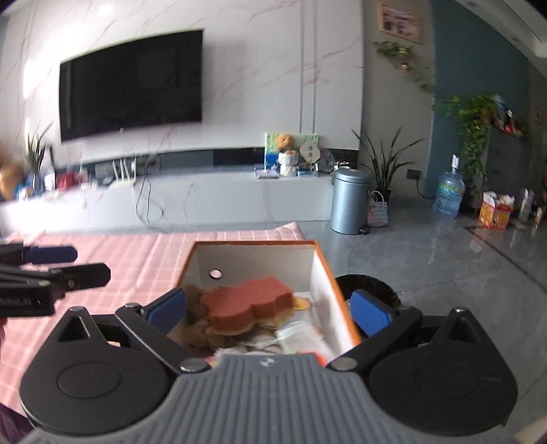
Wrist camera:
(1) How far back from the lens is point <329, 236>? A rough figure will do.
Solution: 164 centimeters.
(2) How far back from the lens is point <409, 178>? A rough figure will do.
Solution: 204 centimeters.
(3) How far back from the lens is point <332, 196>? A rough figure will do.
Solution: 175 centimeters.
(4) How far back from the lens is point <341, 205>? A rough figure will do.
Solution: 159 centimeters.
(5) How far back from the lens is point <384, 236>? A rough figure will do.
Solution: 164 centimeters.
